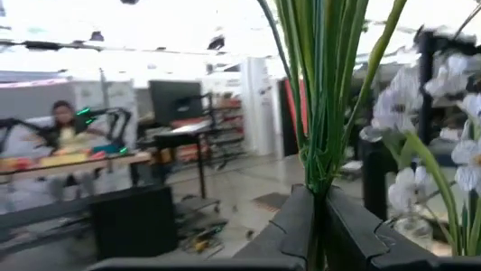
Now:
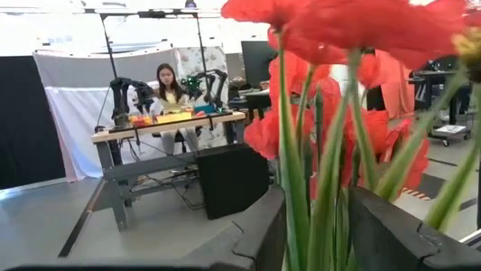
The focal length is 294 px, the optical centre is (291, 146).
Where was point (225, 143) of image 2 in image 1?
[128, 186]
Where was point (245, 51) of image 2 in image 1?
[154, 91]
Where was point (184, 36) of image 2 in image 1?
[88, 69]
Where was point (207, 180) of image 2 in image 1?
[102, 228]
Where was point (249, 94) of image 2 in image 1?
[158, 134]
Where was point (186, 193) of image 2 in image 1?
[77, 245]
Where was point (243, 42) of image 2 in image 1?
[152, 82]
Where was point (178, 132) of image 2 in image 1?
[70, 175]
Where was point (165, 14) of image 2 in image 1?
[61, 47]
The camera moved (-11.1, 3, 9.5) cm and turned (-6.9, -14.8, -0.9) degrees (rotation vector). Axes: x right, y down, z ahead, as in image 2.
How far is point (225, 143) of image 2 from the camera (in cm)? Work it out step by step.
Same point in image 1: (128, 186)
Lens distortion: small
Corrected for the turn = (128, 186) rotated by (6.9, 14.8, 0.9) degrees = (217, 146)
Shift in x = 217 - 225 = -8 px, too small to triangulate
Depth ≈ 305.6 cm
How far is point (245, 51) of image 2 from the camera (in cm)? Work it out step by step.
Same point in image 1: (154, 91)
Lens distortion: small
Corrected for the turn = (154, 91) rotated by (6.9, 14.8, 0.9) degrees = (237, 58)
Shift in x = 237 - 245 = -8 px, too small to triangulate
Depth ≈ 296.7 cm
